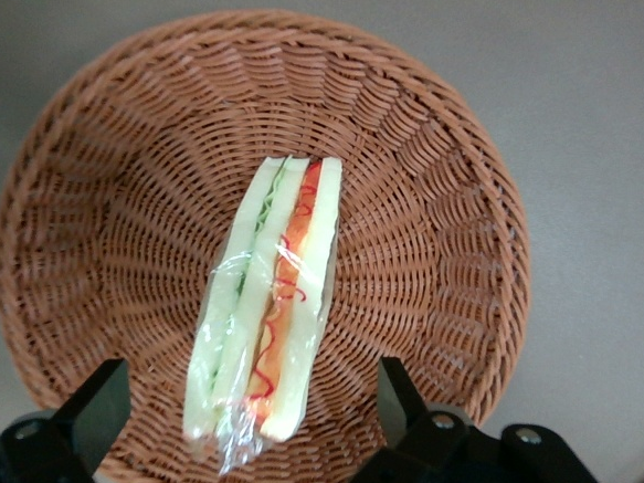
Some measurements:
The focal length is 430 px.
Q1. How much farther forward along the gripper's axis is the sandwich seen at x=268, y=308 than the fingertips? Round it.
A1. 2 cm

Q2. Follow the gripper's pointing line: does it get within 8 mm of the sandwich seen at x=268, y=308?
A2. No

